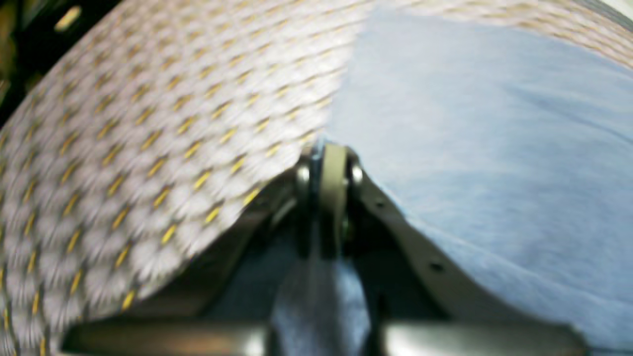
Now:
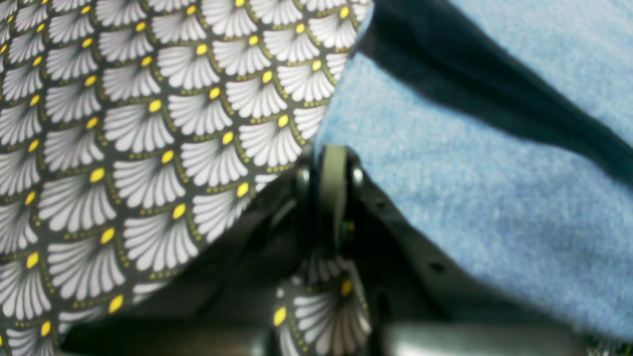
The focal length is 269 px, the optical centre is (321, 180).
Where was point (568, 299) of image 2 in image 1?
out of view
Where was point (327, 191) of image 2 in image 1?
moved
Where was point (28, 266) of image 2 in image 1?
out of view
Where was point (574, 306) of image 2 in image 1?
out of view
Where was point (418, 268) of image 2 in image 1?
on the gripper
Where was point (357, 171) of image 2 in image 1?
on the gripper
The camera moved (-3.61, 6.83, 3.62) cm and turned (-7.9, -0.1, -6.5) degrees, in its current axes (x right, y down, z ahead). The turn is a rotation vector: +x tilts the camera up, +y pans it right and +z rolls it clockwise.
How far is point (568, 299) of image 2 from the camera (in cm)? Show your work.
Same point in image 1: out of view, so can't triangulate
Estimated depth ≈ 10.8 cm
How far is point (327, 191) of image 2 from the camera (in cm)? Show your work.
Same point in image 1: it moved, so can't triangulate
Estimated depth ≈ 9.9 cm
